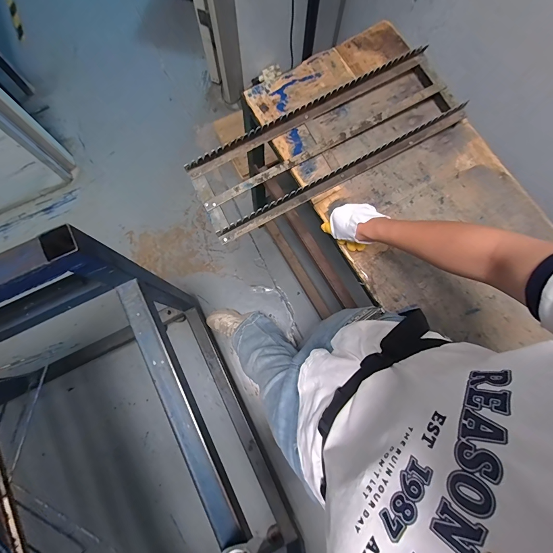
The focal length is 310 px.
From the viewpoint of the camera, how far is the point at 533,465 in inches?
6.62

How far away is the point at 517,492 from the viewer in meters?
0.168

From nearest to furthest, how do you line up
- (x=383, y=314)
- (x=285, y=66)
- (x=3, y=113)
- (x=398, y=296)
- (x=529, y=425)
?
(x=529, y=425), (x=383, y=314), (x=398, y=296), (x=3, y=113), (x=285, y=66)

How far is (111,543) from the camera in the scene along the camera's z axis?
43.28 inches

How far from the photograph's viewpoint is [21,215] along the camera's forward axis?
1451 mm

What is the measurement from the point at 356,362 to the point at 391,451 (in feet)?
0.584

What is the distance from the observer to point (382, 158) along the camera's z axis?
0.648 meters

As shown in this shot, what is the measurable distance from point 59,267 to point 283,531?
3.518ft

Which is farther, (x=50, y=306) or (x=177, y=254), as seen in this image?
(x=177, y=254)

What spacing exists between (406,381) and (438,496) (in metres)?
0.091

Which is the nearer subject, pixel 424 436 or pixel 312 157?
pixel 424 436

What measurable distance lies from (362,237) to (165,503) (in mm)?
1256

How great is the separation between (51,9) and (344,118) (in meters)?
1.966

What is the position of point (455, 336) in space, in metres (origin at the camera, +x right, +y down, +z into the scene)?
(0.338, 0.113, 0.587)

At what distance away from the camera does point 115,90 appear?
1.569m

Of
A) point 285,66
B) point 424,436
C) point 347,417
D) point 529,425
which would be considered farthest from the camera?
point 285,66

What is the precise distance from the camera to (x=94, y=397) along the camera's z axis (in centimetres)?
127.0

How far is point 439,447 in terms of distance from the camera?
0.201 meters

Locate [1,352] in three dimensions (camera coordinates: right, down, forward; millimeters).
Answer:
(-1126, 309, 1272)

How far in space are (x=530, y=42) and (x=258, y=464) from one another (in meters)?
1.497

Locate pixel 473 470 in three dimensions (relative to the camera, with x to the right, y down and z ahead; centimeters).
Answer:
(11.7, 11.5, 18.5)

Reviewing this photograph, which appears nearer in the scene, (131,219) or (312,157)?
(312,157)

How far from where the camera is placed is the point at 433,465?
20.0 cm
